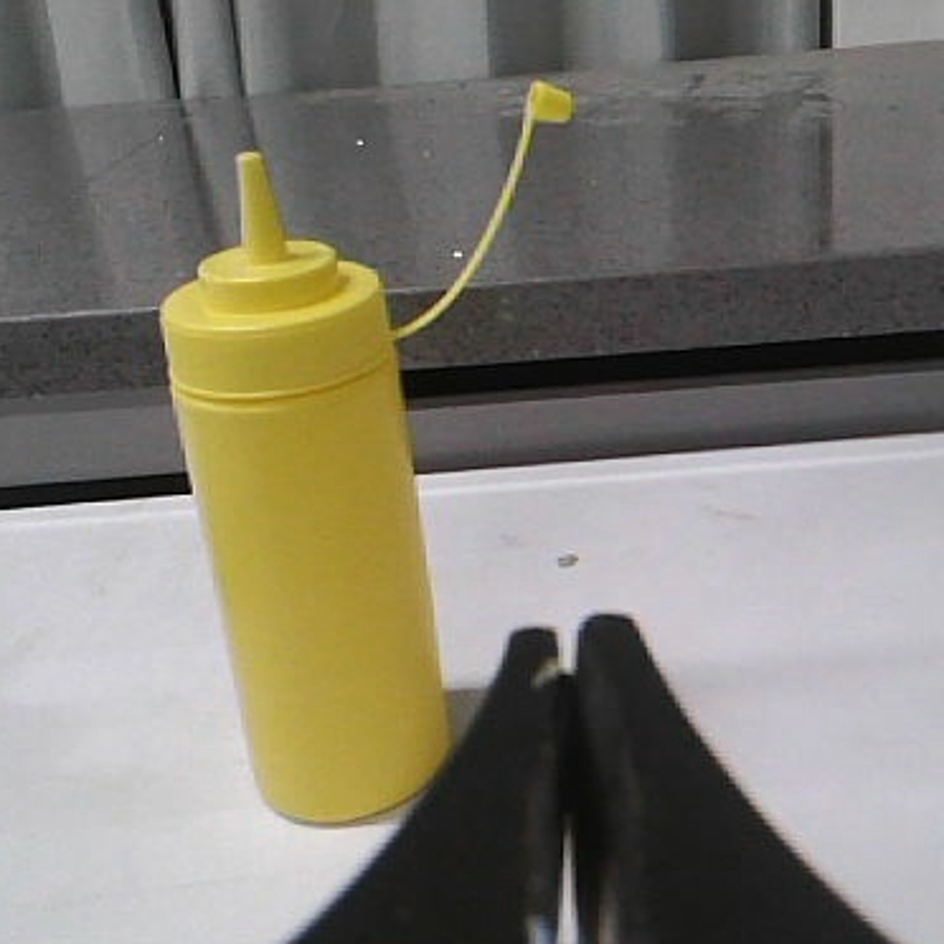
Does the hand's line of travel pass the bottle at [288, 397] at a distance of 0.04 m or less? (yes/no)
no
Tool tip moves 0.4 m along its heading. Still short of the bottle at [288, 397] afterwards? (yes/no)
no
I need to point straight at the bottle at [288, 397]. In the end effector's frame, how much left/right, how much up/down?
0.079 m left, 0.050 m down
